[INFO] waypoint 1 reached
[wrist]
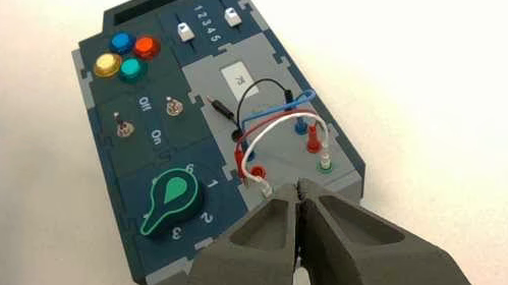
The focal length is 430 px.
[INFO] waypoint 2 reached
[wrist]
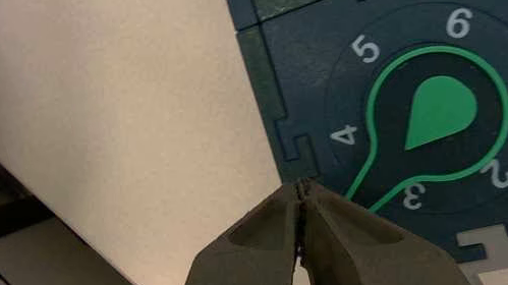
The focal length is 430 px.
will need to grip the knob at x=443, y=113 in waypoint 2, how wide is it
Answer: 20 mm
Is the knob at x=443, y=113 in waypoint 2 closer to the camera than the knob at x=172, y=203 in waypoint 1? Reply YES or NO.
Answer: YES
